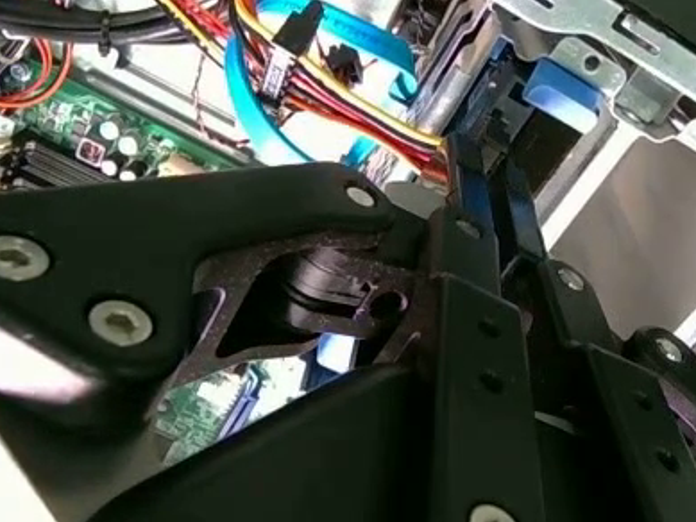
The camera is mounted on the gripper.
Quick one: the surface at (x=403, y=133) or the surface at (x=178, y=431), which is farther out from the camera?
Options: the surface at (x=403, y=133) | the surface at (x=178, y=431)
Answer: the surface at (x=178, y=431)
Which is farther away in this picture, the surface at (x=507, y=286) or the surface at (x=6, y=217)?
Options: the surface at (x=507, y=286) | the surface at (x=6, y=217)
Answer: the surface at (x=507, y=286)
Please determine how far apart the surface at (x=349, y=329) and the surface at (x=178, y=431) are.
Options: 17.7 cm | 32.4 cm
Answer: 32.4 cm
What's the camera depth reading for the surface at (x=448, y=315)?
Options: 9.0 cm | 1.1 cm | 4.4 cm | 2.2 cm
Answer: 9.0 cm
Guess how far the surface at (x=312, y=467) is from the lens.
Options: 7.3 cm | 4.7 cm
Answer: 7.3 cm
